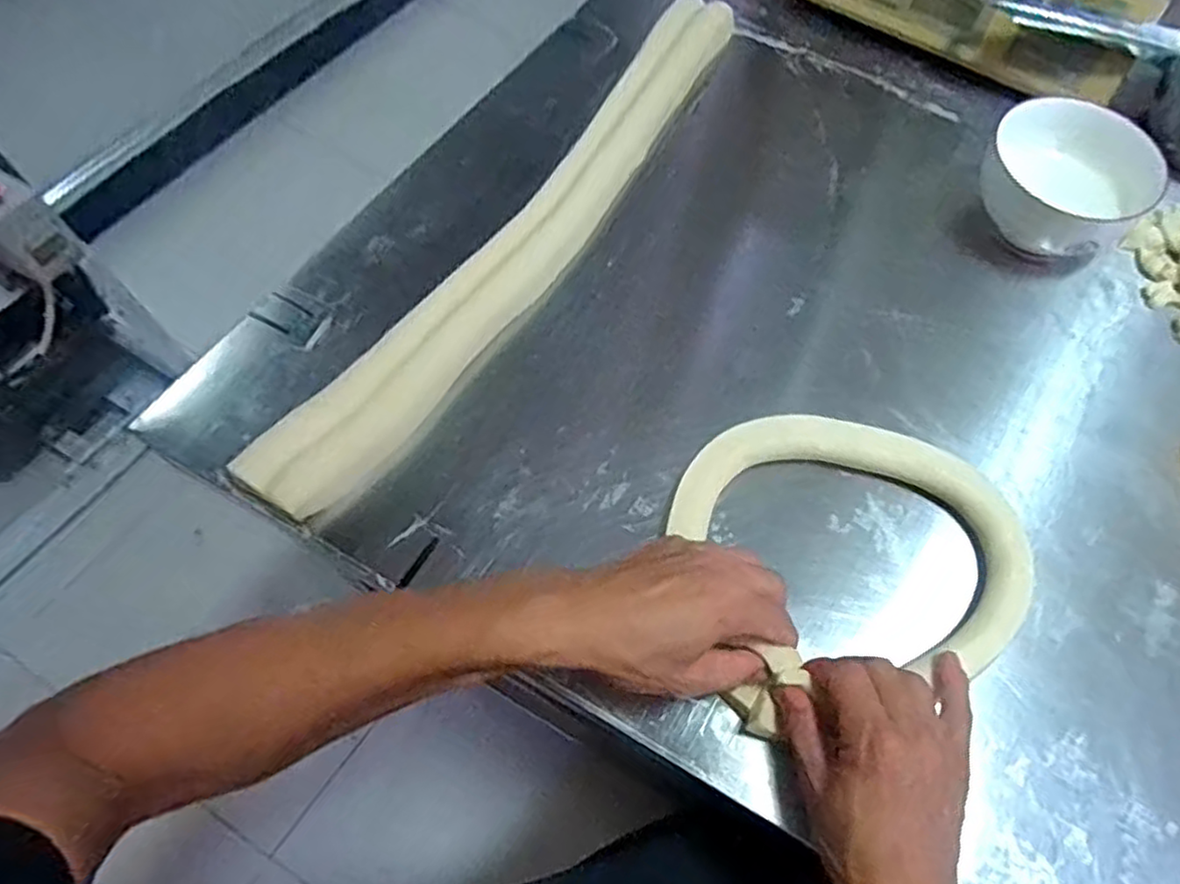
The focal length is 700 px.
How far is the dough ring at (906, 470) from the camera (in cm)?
46.6
